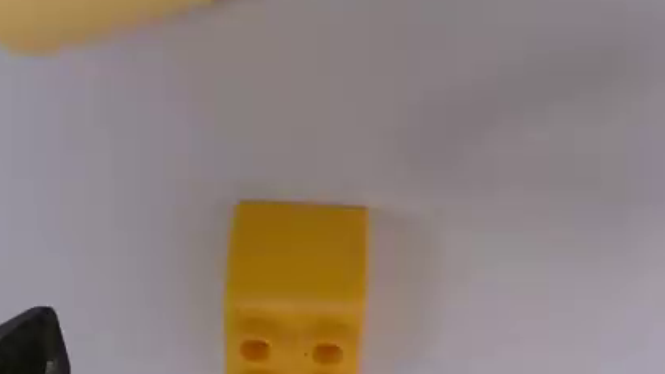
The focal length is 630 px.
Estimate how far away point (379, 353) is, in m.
0.178
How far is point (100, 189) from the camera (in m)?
0.154
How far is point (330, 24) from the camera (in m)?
0.138
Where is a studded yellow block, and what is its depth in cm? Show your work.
Location: (295, 282)
Edge pixels: (226, 307), (361, 315)
Span in pixels = √((361 − 226)² + (315 − 307)²) = 135 px
Actual span ≈ 3.0 cm
Depth = focal length × actual span / span in pixels = 630 × 3.0 / 135 = 14.0 cm
